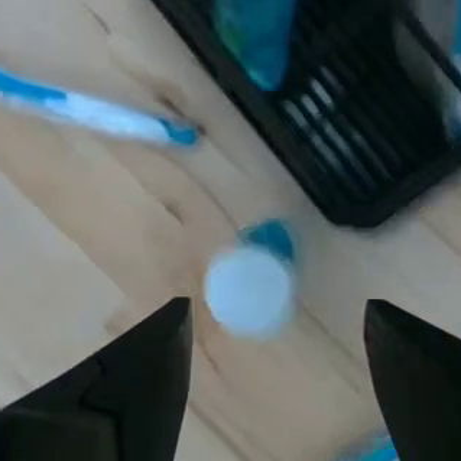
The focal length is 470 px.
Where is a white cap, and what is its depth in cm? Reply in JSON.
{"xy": [249, 278], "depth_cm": 11.7}
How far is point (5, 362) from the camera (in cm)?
23.5
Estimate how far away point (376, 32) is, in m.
0.18
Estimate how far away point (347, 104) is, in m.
0.18
